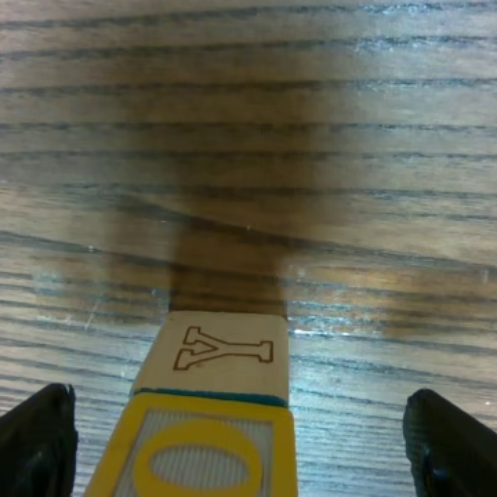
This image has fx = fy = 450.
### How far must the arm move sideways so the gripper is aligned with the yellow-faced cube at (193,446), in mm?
left 9 millimetres

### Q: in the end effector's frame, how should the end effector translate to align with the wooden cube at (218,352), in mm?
left 7 millimetres; up 12 millimetres

